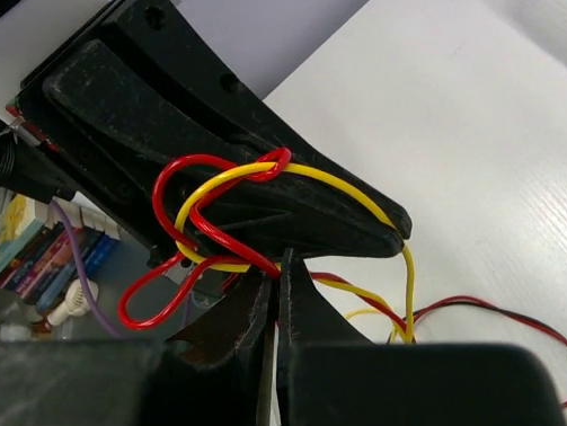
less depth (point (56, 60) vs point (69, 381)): point (69, 381)
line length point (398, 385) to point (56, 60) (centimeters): 15
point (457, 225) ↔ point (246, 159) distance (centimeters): 33
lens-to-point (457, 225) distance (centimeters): 43
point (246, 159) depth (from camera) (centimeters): 15
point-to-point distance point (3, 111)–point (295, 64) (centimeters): 65
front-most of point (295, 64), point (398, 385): point (398, 385)
